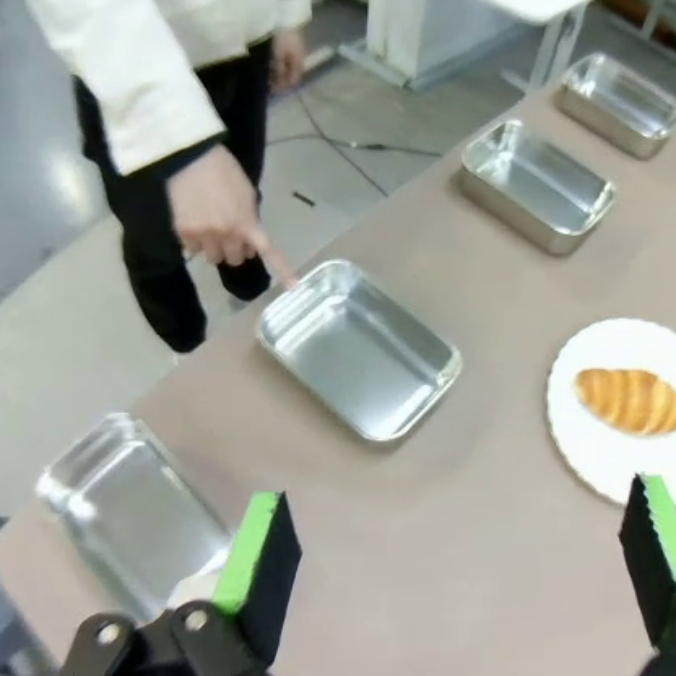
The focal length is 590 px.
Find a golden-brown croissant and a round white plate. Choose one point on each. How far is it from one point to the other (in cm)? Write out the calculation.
Golden-brown croissant: at (632, 400), depth ≈ 58.4 cm
Round white plate: at (603, 455), depth ≈ 58.4 cm
Gap in the image plane ≈ 6.5 cm
Depth gap = 58.4 - 58.4 = 0.0 cm
Straight-line distance = √(gap in the image plane² + depth gap²) = √(6.5² + 0.0²) = 6.5 cm
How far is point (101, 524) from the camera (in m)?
0.50
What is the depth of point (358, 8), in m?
2.46
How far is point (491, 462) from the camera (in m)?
0.58
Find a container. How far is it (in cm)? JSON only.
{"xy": [553, 181], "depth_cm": 77.0}
